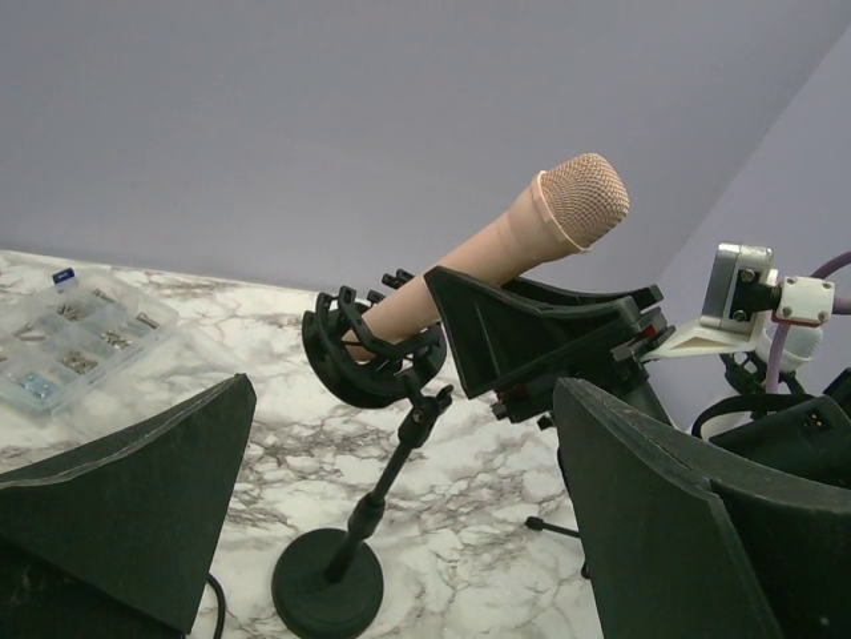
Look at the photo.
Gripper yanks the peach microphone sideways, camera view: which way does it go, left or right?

left

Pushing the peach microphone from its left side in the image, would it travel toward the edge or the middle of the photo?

the edge

